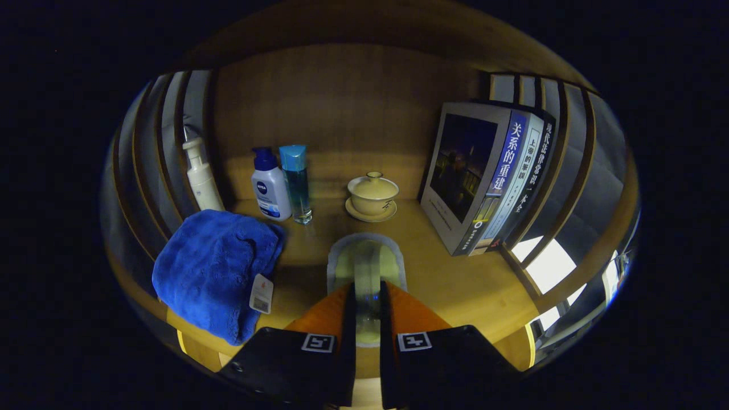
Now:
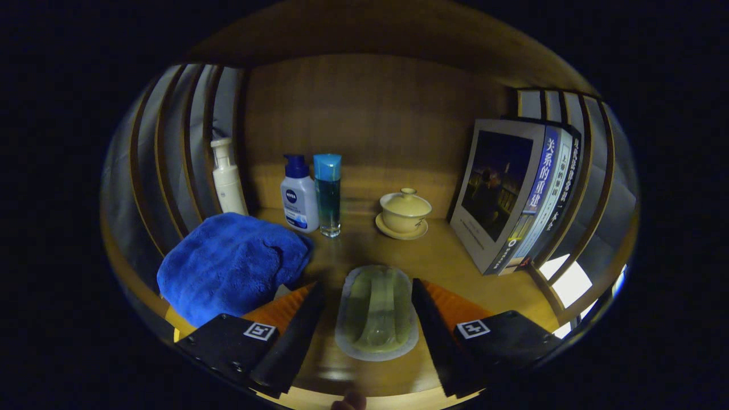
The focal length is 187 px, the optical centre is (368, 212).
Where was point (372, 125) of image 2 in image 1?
[337, 112]
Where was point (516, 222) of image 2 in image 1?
[480, 204]
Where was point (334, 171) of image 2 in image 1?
[299, 161]
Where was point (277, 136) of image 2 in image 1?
[245, 129]
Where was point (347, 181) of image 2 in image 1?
[315, 168]
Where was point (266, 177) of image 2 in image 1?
[238, 171]
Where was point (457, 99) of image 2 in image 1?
[425, 83]
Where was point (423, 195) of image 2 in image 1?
[391, 177]
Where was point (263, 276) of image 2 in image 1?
[240, 267]
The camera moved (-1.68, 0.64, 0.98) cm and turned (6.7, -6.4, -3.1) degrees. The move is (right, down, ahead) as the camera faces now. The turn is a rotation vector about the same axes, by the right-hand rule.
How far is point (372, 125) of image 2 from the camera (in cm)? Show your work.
Match in image 1: (337, 112)
Lens distortion: too large to triangulate
Depth ≈ 28.1 cm
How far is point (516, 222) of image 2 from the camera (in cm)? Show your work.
Match in image 1: (480, 204)
Lens distortion: too large to triangulate
Depth ≈ 17.3 cm
